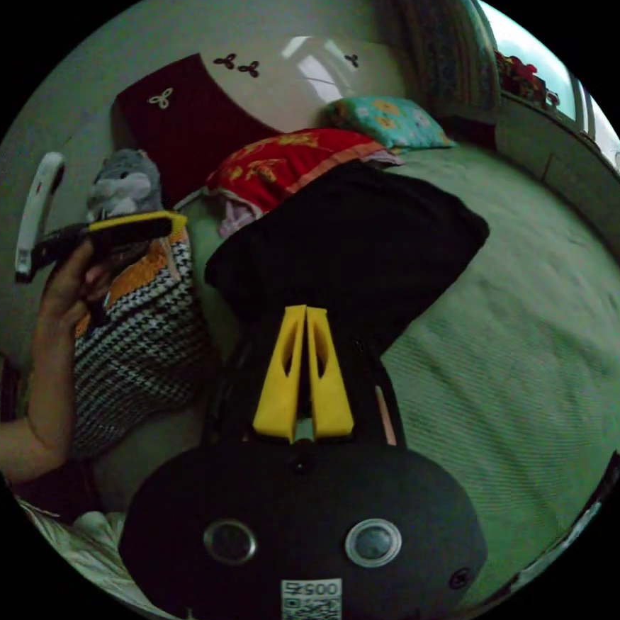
the spot at x=327, y=256 depth value: 28.0 centimetres.
line length the black t-shirt at x=349, y=239 to the spot at x=416, y=205: 14.1 centimetres.
